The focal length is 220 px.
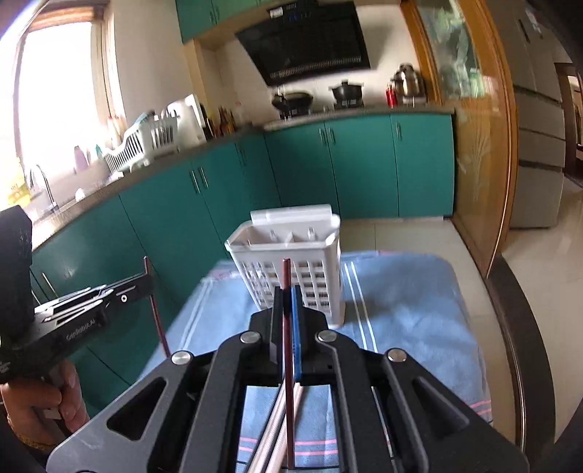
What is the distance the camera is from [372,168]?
1.321m

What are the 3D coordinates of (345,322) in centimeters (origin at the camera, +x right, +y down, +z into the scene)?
(8.9, 13.2, 32.1)

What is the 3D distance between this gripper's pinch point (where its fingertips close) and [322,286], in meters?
0.161

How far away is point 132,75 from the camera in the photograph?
0.885 metres

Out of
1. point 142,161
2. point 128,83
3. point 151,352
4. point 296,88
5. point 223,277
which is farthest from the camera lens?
point 296,88

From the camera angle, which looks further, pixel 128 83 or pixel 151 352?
pixel 128 83

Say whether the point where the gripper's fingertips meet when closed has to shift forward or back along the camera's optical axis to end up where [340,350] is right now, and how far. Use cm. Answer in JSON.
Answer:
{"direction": "back", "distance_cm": 6.6}

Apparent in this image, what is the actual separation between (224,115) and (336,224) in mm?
1676

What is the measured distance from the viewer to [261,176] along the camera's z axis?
54.22 inches

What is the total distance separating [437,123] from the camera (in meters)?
1.012

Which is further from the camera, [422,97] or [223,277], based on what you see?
[422,97]

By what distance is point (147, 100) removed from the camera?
105.0cm

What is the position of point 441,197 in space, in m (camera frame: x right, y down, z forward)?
(1.037, -0.266, 1.243)

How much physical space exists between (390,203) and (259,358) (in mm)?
1531

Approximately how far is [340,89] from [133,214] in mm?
1447

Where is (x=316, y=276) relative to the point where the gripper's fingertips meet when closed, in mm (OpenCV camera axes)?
(34, 13, 145)

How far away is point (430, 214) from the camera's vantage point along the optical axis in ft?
4.382

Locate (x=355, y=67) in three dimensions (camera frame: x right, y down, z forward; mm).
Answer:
(530, -1328, 1330)

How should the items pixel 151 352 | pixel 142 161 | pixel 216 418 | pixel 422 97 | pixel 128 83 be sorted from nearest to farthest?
pixel 216 418 < pixel 151 352 < pixel 142 161 < pixel 128 83 < pixel 422 97

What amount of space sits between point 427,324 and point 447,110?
1347 millimetres

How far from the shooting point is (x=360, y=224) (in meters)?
1.528

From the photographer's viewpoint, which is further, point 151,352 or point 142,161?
point 142,161

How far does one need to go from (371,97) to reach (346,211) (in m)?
0.984

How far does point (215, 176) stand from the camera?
0.976m

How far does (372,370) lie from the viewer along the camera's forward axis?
0.193ft

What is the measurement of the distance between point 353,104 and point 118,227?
5.020 feet

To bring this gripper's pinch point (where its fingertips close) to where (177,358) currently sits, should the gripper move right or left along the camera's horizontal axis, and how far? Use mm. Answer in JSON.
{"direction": "left", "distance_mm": 35}
